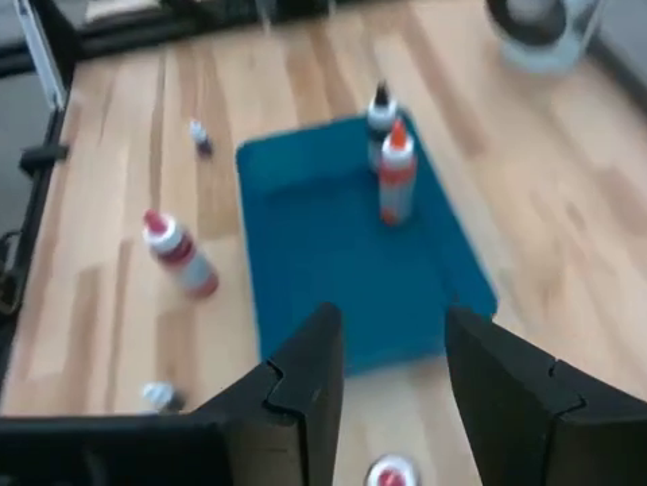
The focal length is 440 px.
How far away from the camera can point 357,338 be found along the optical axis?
0.399 meters

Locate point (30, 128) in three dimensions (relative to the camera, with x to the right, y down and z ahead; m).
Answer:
(-0.406, -0.158, 0.634)

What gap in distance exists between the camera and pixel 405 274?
1.403ft

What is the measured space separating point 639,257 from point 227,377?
0.405m

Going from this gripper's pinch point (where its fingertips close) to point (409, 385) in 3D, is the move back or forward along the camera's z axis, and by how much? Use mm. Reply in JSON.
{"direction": "forward", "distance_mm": 262}

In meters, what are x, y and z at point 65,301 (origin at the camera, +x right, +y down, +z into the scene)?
(-0.265, 0.061, 0.467)

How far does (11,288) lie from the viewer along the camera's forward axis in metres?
0.463

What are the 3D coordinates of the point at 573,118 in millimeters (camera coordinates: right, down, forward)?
(303, -151, 509)

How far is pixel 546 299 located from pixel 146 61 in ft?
2.158

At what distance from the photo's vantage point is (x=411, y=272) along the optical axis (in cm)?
42.9

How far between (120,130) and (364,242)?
383 millimetres

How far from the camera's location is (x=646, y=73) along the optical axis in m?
0.514

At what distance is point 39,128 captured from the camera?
631mm

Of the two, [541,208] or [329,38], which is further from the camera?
[329,38]

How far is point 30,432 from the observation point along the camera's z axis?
0.038m

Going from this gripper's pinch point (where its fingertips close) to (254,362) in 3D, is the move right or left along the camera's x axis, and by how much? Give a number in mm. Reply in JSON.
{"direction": "left", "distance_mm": 80}

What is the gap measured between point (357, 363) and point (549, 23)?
0.455 m

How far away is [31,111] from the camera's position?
2.161 ft

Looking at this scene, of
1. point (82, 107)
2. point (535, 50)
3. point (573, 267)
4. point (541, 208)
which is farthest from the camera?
point (82, 107)

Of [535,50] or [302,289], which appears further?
[535,50]

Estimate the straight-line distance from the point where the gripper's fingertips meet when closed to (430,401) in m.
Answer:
0.286

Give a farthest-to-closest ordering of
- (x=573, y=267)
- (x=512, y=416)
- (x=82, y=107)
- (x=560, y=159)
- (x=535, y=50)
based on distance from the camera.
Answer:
1. (x=82, y=107)
2. (x=535, y=50)
3. (x=560, y=159)
4. (x=573, y=267)
5. (x=512, y=416)

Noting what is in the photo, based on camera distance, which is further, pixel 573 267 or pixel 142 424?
pixel 573 267

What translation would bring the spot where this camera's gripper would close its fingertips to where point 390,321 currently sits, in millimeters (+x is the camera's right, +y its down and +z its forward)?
(44, 54, 295)

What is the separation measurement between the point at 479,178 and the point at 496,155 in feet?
0.137

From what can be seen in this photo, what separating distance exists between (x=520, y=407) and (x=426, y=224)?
0.400 meters

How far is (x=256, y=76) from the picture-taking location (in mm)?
636
